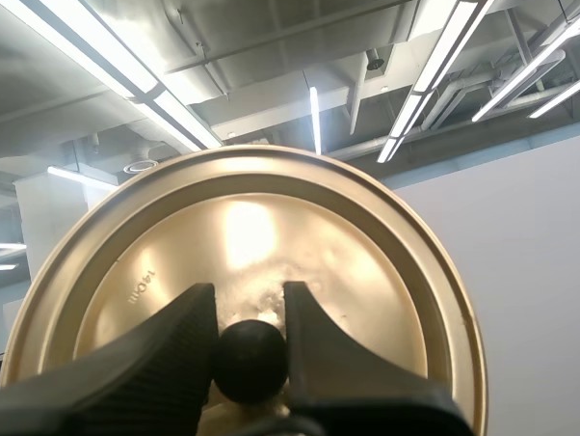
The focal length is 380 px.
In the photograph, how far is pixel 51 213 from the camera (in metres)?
3.776

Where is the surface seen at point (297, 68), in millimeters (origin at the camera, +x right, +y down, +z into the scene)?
(49, -1006, 2518)

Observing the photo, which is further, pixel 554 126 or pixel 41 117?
pixel 554 126

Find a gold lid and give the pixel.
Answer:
[270,228]

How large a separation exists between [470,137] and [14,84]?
5.297 m

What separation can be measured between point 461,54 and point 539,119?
2.184m

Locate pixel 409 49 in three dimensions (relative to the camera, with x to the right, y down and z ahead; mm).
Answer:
(1173, -1647, 3619)

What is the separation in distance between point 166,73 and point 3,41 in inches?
29.69

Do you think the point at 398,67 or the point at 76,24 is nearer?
the point at 76,24

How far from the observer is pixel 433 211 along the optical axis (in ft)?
1.641

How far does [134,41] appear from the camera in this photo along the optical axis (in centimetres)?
190.7

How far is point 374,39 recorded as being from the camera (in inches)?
93.72

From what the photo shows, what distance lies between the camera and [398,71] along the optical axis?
405.9cm

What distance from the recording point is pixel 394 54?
3679mm

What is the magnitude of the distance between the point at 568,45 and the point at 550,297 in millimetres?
5698

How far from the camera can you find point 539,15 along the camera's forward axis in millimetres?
3860

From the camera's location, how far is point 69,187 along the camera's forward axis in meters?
3.760

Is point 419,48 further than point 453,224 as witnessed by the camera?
Yes
